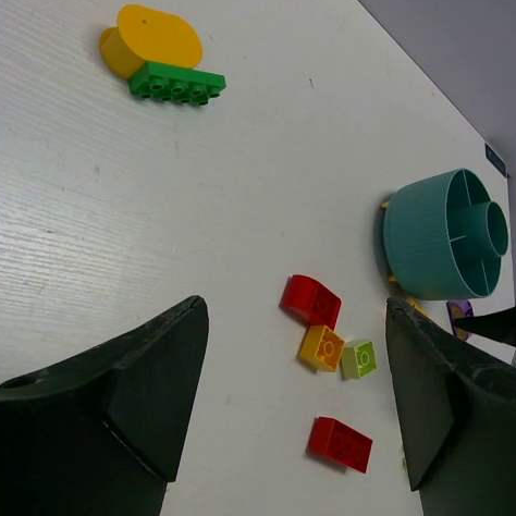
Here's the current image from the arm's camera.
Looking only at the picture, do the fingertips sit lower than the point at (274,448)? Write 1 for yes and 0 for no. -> 0.
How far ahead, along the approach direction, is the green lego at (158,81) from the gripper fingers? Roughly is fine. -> The approach depth from the fingertips to the green lego at (158,81) is about 8 inches.
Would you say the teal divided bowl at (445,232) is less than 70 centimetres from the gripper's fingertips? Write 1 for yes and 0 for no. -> 1
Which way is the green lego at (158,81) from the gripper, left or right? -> To bring the tool in line with the green lego at (158,81), nudge it left.
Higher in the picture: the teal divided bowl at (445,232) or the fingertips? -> In the picture, the teal divided bowl at (445,232) appears higher than the fingertips.
